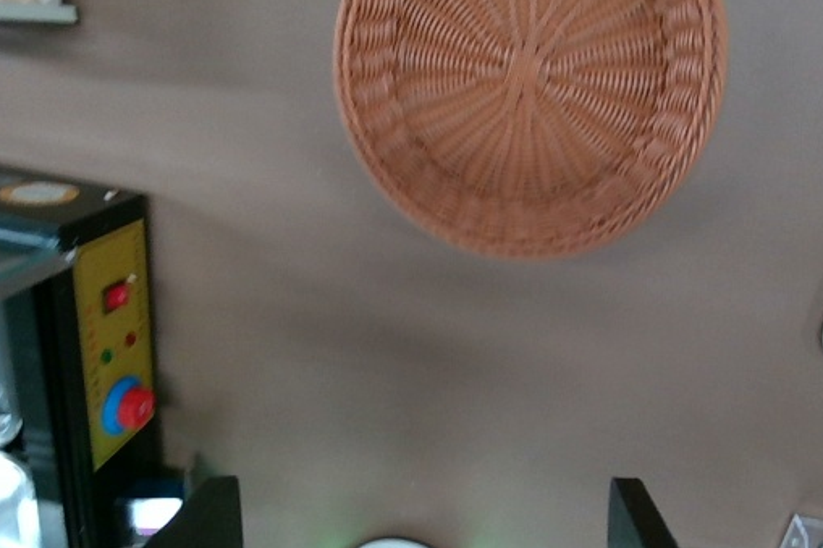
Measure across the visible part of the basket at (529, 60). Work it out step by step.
True size ~ 29.2 cm
Opposite edges: (333, 73), (725, 73)
Size in the image = 725 - 333 = 392 px
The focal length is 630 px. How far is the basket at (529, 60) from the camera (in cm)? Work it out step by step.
Distance from the camera = focal length * true size / size in the image = 630 * 29.2 / 392 = 46.9 cm
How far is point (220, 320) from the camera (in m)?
0.650
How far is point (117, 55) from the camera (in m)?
0.556
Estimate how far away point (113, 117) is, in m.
0.579
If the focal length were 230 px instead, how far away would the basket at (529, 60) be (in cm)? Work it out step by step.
Distance from the camera = focal length * true size / size in the image = 230 * 29.2 / 392 = 17.1 cm
